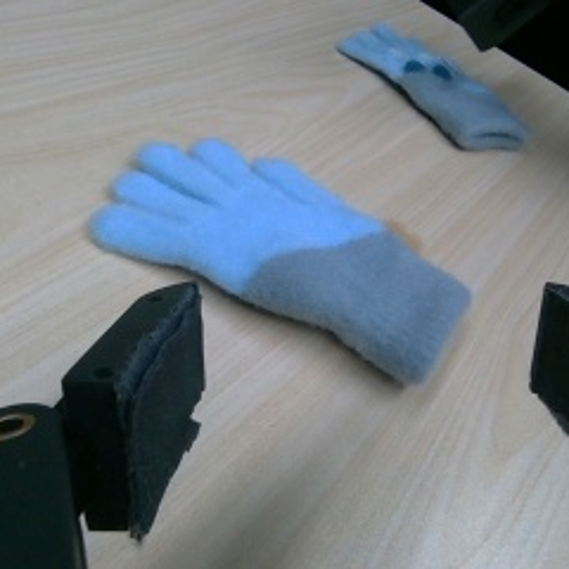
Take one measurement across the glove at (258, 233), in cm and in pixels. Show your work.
Physical size ≈ 13.1 cm
Opposite edges: (124, 173), (455, 321)
Size in the image = √((455 − 124)² + (321 − 173)²) = 363 px
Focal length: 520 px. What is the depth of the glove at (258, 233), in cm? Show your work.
Depth = focal length × physical size / size in the image = 520 × 13.1 / 363 = 18.8 cm
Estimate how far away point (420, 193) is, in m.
0.253
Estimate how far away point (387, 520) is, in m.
0.142
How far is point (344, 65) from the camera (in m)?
0.320
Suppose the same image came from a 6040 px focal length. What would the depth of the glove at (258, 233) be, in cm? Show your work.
Depth = focal length × physical size / size in the image = 6040 × 13.1 / 363 = 218.0 cm
